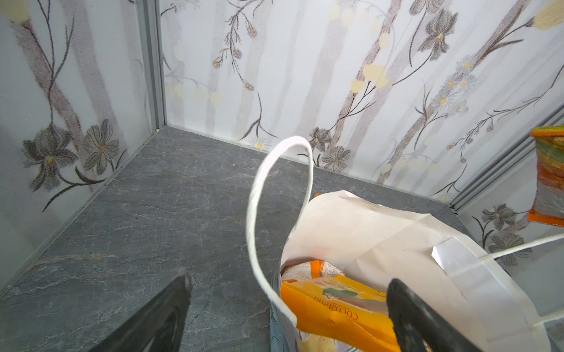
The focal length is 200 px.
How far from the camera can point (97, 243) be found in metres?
0.330

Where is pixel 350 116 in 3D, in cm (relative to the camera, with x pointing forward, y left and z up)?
(64.0, -20.1, 17.7)

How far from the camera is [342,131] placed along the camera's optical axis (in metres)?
0.670

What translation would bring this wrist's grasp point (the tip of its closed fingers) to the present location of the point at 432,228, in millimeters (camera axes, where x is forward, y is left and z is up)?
(126, -163, -7)

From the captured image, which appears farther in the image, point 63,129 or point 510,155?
point 510,155

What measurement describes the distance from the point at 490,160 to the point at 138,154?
1180 millimetres

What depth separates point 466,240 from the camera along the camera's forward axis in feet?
0.714

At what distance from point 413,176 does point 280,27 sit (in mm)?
695

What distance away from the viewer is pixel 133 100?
0.492 m

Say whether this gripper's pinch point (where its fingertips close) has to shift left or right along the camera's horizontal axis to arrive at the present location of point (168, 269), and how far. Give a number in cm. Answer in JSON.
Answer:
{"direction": "left", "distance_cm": 20.5}

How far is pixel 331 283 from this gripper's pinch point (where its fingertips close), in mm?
173

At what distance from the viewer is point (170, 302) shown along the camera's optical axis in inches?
3.16

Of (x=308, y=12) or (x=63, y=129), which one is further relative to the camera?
(x=308, y=12)

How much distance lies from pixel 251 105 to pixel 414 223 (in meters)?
0.528

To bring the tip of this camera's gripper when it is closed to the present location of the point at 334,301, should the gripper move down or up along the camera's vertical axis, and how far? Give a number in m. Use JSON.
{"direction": "down", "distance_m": 0.059}

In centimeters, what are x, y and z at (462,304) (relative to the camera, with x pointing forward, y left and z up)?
(22.6, -20.0, -14.2)

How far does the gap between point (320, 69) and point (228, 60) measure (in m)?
0.256

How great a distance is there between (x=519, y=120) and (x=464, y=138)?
0.166m

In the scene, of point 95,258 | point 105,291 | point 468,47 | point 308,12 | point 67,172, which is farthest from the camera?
point 468,47

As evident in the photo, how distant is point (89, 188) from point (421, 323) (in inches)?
22.94

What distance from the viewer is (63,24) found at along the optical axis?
0.299 m

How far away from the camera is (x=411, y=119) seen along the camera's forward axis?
2.139 ft

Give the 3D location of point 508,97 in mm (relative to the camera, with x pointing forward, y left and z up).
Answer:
(618, -695, 225)

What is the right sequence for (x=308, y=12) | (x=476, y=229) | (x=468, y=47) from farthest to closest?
(x=476, y=229), (x=468, y=47), (x=308, y=12)

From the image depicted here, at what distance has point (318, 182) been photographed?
2.114 feet

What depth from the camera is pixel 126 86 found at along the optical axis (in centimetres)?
45.9
